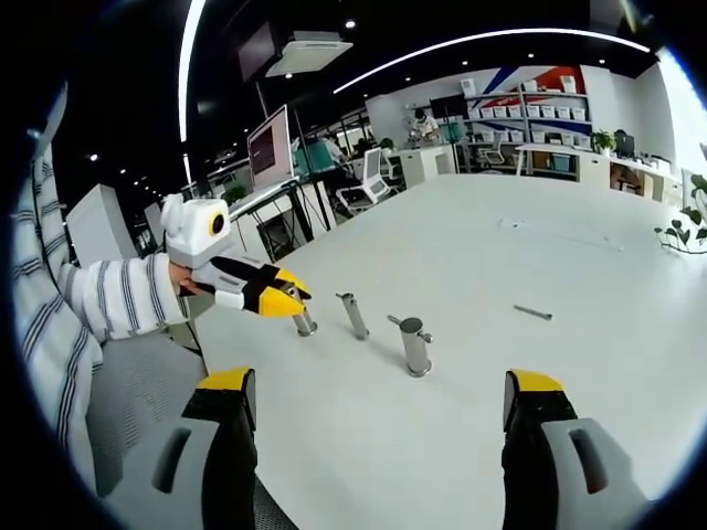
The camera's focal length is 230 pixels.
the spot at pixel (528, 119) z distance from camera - 308.1 cm
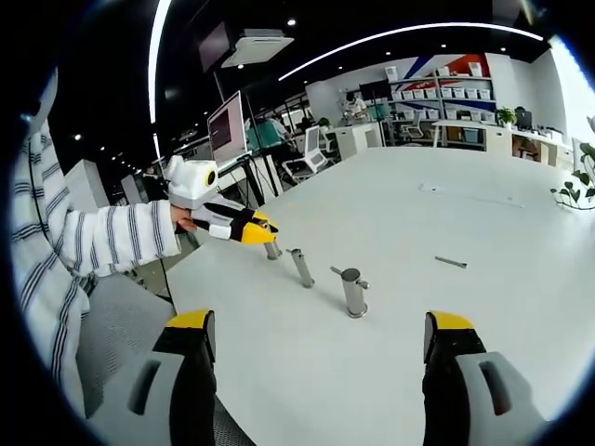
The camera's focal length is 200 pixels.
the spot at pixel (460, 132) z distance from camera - 308.0 cm
